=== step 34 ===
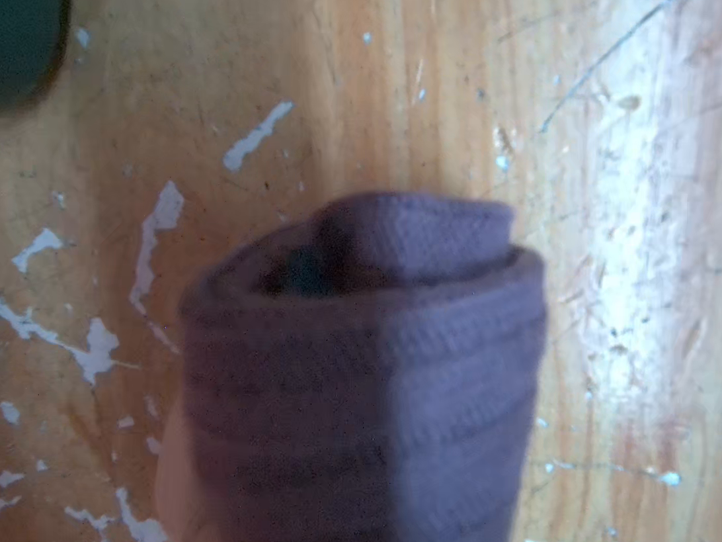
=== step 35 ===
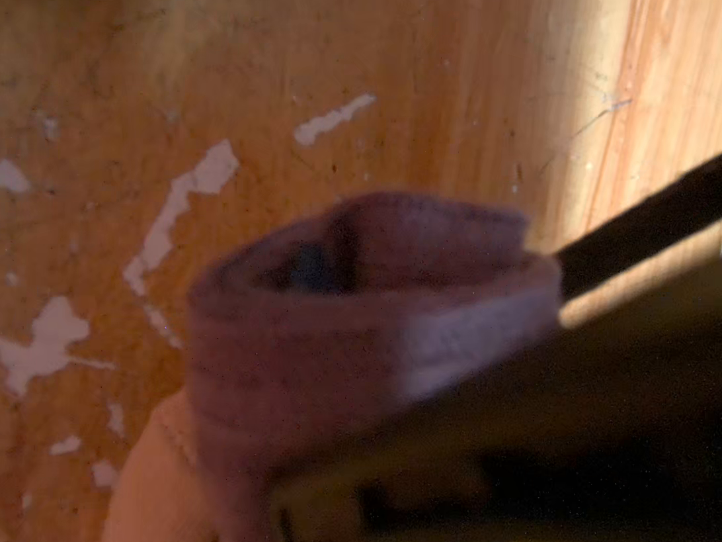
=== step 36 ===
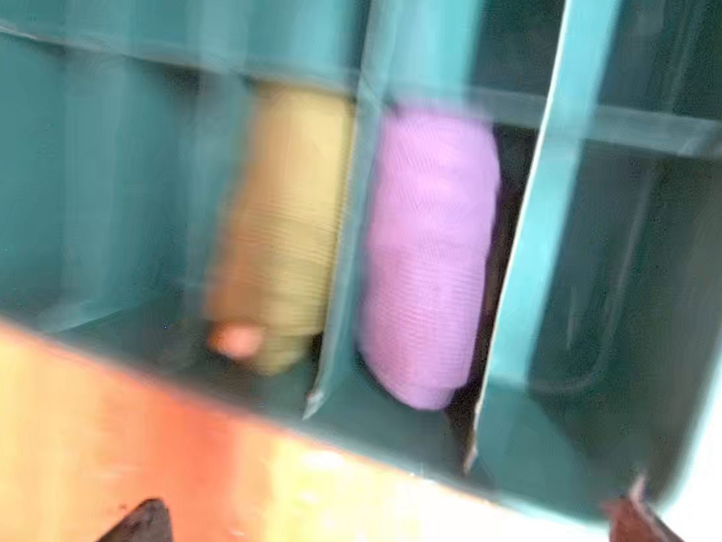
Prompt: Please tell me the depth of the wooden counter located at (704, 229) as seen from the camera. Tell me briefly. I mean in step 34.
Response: About 83 millimeters from the camera.

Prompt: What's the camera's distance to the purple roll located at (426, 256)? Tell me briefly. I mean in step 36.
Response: Estimated at 158 millimeters.

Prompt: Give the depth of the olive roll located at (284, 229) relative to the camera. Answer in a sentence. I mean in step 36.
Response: The olive roll located at (284, 229) sits about 173 millimeters away.

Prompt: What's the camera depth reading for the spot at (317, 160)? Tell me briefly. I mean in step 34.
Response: Close to 93 millimeters.

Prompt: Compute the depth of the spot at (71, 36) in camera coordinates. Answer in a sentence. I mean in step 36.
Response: It's about 202 millimeters away.

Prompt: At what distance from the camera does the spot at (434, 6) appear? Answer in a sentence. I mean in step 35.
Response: Its depth is about 95 millimeters.

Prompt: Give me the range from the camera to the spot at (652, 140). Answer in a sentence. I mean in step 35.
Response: The spot at (652, 140) sits about 127 millimeters away.

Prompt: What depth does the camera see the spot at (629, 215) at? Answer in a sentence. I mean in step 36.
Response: The spot at (629, 215) sits about 196 millimeters away.

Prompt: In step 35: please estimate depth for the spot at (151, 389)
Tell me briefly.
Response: 91 millimeters from the camera.

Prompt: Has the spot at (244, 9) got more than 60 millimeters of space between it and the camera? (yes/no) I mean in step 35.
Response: yes

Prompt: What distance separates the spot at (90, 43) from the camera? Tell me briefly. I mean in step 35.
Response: 76 millimeters, roughly.

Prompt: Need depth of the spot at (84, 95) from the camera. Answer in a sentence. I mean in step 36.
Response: It's roughly 217 millimeters from the lens.

